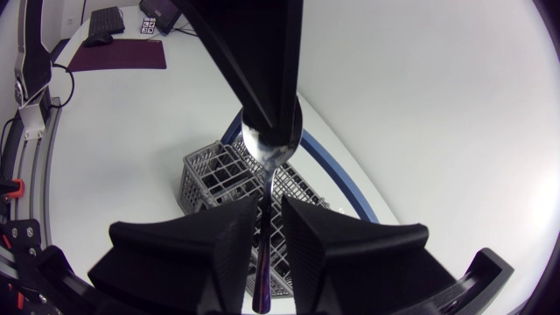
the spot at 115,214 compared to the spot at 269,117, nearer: spot at 269,117
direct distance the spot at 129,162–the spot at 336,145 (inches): 25.4
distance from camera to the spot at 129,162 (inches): 11.5
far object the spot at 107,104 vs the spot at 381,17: spot at 381,17
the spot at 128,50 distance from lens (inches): 19.3
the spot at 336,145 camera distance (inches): 27.9
